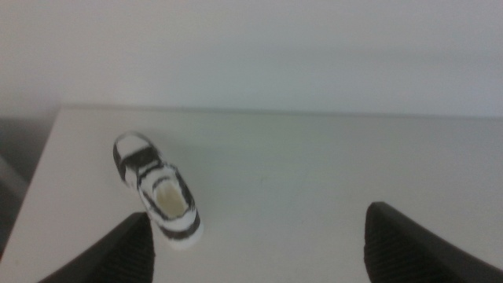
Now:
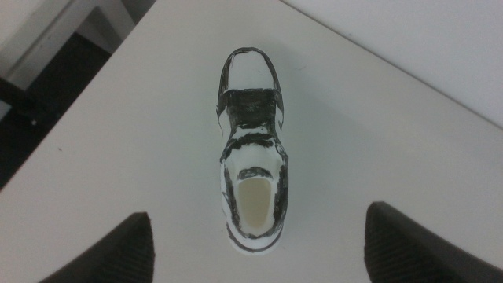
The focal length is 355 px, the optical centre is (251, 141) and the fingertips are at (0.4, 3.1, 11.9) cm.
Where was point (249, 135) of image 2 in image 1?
[148, 169]
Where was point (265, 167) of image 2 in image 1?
[165, 175]
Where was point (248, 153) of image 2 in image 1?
[152, 175]
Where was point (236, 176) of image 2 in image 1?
[152, 191]
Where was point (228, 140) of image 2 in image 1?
[137, 179]
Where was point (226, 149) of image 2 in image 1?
[138, 182]
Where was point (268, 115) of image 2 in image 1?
[154, 156]
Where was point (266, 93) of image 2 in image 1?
[147, 149]
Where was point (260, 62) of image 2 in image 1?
[135, 138]
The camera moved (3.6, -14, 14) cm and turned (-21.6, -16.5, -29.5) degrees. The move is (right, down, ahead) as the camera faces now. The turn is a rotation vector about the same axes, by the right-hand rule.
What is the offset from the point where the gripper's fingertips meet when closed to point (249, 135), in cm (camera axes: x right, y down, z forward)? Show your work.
Match in image 1: (148, 169)
Lens distortion: small
With the camera's turn undone = (148, 169) rotated by (21.6, 16.5, 29.5) degrees = (281, 8)
Parallax in y = 8 - 135 = -127 px
Pixels from centre = 8 - 141 = -133 px
Depth = (focal length * move down - pixels from centre * move ahead) / parallax = (355 * (-14) - (-133) * 14) / (-127) = (-4970 - (-1862)) / (-127) = -3108 / (-127) = 24.5 cm
Right of the camera = (x - centre x) * depth / focal length = (249 - 251) * 24.5 / 355 = -0.1 cm
Down from the camera = (y - centre y) * depth / focal length = (135 - 141) * 24.5 / 355 = -0.4 cm
Offset = (right, down, depth) - fingertips = (-0.1, -0.4, 24.5) - (0.4, 3.1, 11.9) = (-0.5, -3.5, 12.6) cm
Would the fingertips close on that exact spot? no
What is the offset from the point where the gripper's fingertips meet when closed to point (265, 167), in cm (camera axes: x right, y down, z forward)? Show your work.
Match in image 1: (165, 175)
Lens distortion: small
With the camera's turn undone = (165, 175) rotated by (21.6, 16.5, 29.5) degrees = (293, 22)
Parallax in y = 22 - 167 = -145 px
Pixels from centre = 22 - 141 = -119 px
Depth = (focal length * move down - pixels from centre * move ahead) / parallax = (355 * (-14) - (-119) * 14) / (-145) = (-4970 - (-1666)) / (-145) = -3304 / (-145) = 22.8 cm
Right of the camera = (x - centre x) * depth / focal length = (265 - 251) * 22.8 / 355 = 0.9 cm
Down from the camera = (y - centre y) * depth / focal length = (167 - 141) * 22.8 / 355 = 1.7 cm
Offset = (right, down, depth) - fingertips = (0.9, 1.7, 22.8) - (0.4, 3.1, 11.9) = (0.5, -1.4, 10.9) cm
Would the fingertips close on that exact spot? no
